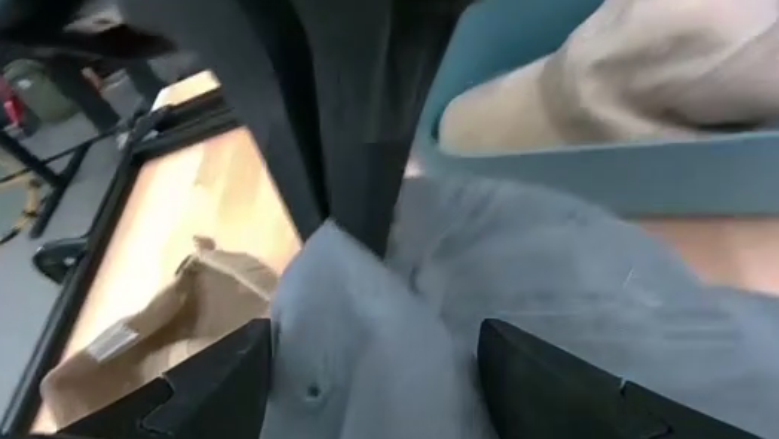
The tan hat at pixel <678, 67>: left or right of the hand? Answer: Going by the photo, right.
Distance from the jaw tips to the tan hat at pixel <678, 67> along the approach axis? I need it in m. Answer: Close to 0.169 metres.
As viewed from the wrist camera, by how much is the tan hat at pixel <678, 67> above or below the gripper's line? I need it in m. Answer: It's 0.065 metres up.
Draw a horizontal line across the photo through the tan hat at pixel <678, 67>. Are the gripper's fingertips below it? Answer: Yes.
